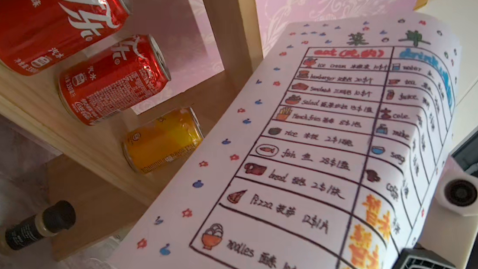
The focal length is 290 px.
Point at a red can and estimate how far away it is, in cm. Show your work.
Location: (125, 74)
Edges: (64, 105), (162, 55)
Size in pixels = √((162 − 64)² + (105 − 55)²) = 110 px
True size ≈ 11.6 cm
Distance from the camera = focal length × true size / size in pixels = 290 × 11.6 / 110 = 30.6 cm
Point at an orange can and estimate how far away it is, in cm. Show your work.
Location: (160, 141)
Edges: (126, 158), (198, 123)
Size in pixels = √((198 − 126)² + (158 − 123)²) = 80 px
True size ≈ 11.6 cm
Distance from the camera = focal length × true size / size in pixels = 290 × 11.6 / 80 = 42.0 cm
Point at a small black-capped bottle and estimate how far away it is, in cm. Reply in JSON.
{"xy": [53, 221], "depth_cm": 41.8}
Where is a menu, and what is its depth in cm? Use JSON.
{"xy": [269, 238], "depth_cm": 15.4}
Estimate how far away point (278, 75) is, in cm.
25.9
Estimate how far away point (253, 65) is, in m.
0.306
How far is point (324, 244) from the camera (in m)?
0.147
